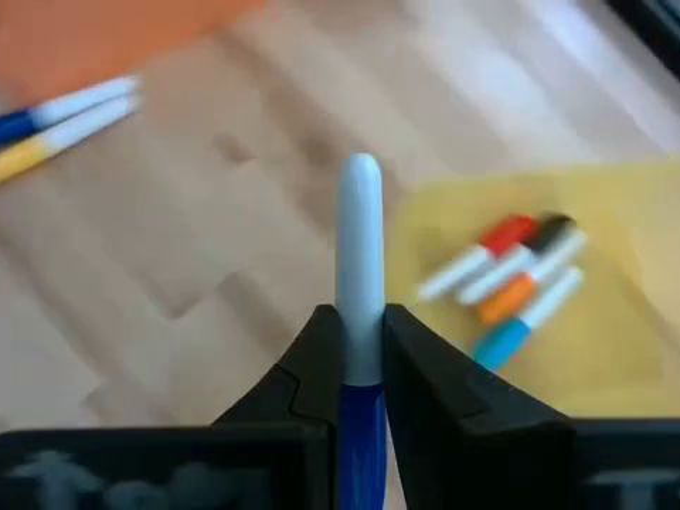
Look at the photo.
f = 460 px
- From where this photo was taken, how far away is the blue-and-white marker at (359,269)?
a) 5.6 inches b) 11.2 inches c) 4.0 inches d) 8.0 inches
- c)
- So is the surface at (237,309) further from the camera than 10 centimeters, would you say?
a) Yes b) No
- a)
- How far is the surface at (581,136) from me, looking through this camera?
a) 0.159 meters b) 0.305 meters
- b)
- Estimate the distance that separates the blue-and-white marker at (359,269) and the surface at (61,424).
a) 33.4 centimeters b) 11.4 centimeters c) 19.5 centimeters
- c)
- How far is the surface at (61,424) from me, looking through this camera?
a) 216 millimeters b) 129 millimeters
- a)
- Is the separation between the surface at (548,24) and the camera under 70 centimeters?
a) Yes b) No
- a)
